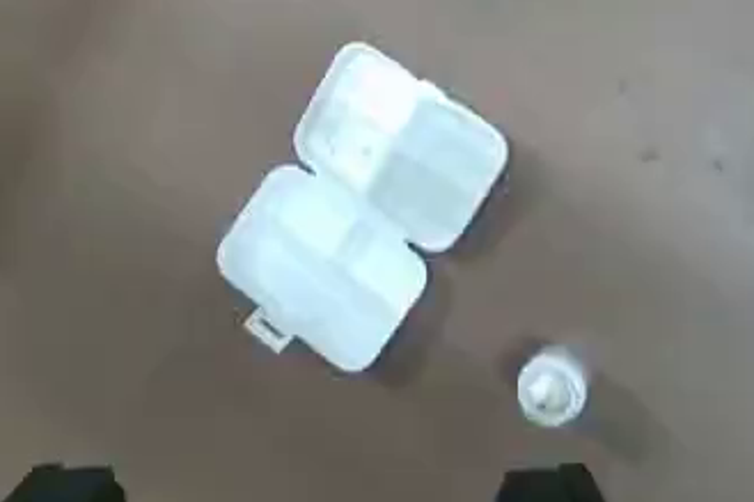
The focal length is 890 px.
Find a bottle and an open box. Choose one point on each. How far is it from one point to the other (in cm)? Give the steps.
Bottle: pixel (551, 383), depth ≈ 42.7 cm
Open box: pixel (365, 212), depth ≈ 48.5 cm
Gap in the image plane ≈ 12.2 cm
Depth gap = 48.5 - 42.7 = 5.8 cm
Total distance = √(gap in the image plane² + depth gap²) = √(12.2² + 5.8²) = 13.5 cm
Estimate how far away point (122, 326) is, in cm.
55.2
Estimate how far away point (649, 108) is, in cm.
45.0
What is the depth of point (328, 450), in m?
0.510
